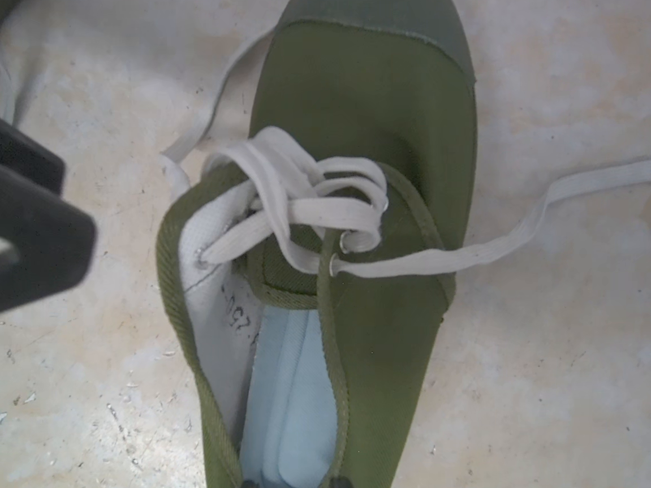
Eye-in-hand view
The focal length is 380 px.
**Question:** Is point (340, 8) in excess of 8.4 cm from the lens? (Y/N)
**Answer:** Y

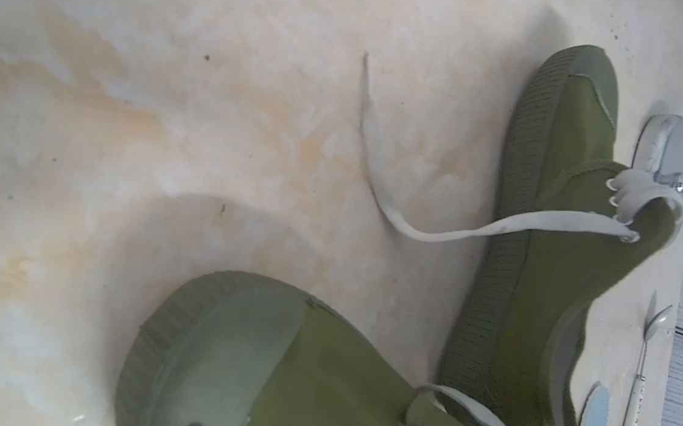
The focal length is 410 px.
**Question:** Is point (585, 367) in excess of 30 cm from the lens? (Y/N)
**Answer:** Y

